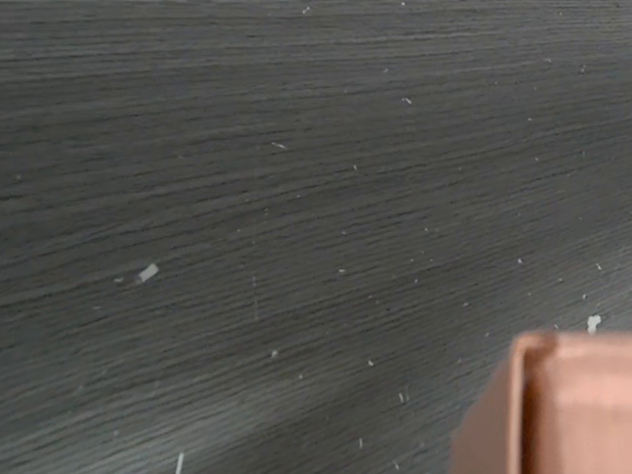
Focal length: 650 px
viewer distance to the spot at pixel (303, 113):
26 cm.
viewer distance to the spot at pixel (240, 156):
25 cm.
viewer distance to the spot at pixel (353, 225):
26 cm.
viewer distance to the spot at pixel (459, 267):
27 cm.
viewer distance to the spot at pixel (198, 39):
25 cm.
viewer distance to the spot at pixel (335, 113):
26 cm.
